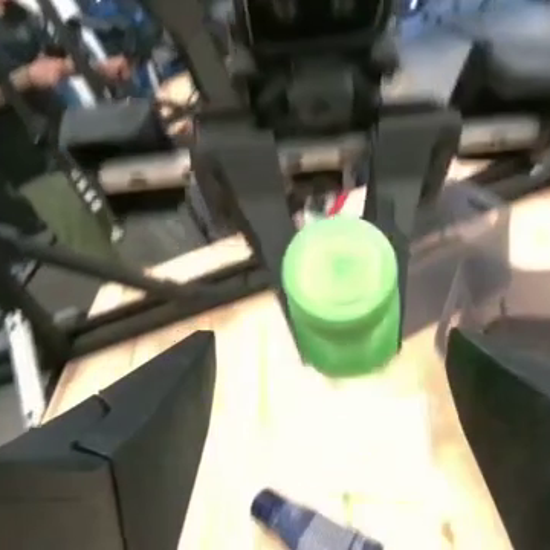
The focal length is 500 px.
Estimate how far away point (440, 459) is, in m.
0.398
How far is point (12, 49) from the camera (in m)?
1.731
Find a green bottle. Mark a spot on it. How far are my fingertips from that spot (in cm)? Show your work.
Where the fingertips would meet: pixel (343, 357), depth ≈ 10.9 cm
Green bottle: pixel (339, 257), depth ≈ 9.2 cm
Forward = object depth - fingertip depth = 9.2 - 10.9 = -1.7 cm
Right of the fingertips ≈ -0.2 cm
Down from the fingertips ≈ -2.1 cm
Distance = √(forward² + right² + down²) = √((-1.7)² + (-0.2)² + (-2.1)²) = 2.7 cm
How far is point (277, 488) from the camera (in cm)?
43.3
